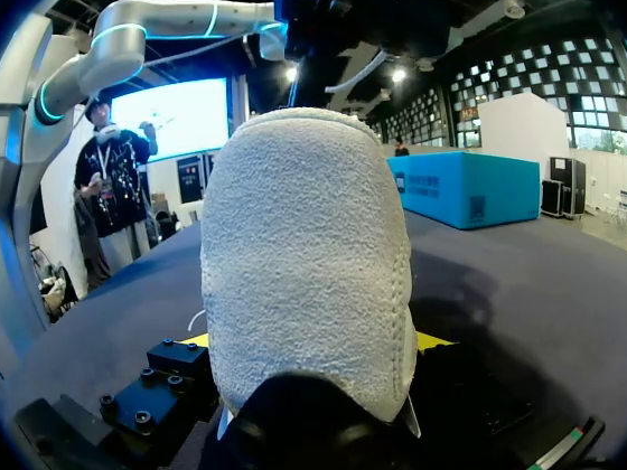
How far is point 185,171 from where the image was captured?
4.053 metres

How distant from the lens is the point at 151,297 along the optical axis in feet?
0.761

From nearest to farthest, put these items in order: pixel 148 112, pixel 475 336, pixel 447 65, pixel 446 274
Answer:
pixel 475 336 → pixel 446 274 → pixel 148 112 → pixel 447 65

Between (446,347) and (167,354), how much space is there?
105mm

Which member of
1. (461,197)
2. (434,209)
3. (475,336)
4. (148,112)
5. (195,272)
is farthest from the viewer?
(148,112)

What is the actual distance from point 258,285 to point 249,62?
6885mm

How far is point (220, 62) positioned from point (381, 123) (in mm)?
4972

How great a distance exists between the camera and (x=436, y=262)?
25.7 cm

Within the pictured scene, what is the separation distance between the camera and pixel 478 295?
6.82 inches

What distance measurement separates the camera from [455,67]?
13.642 feet

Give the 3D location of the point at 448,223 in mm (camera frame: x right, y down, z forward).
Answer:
(260, -25, 403)

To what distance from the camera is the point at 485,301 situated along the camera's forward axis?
0.162 m

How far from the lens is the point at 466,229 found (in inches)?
14.41

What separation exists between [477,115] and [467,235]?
6.055m

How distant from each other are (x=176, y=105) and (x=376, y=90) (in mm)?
6511

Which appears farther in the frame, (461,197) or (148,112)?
(148,112)

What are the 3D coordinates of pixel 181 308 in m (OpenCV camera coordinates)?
(-0.136, 0.074, 0.207)

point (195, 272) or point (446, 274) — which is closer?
point (446, 274)

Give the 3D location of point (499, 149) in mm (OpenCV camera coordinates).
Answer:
(4181, -1991, 3826)

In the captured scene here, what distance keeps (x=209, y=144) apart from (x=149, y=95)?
74.7cm

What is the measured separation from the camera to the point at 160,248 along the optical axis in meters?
0.449

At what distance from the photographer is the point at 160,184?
3610mm

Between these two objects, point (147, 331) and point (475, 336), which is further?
point (147, 331)
